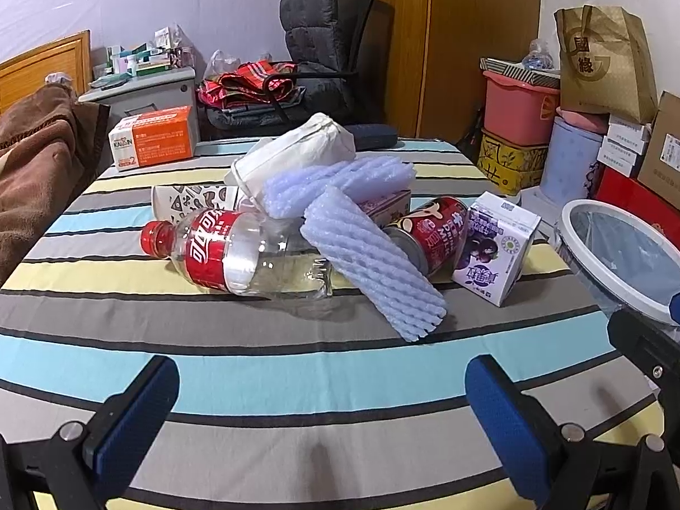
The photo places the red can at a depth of 23.6 cm.
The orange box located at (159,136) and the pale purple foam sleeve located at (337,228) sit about 38.9 cm from each other.
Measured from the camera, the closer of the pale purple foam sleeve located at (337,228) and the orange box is the pale purple foam sleeve.
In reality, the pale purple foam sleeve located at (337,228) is 3.2 cm wide.
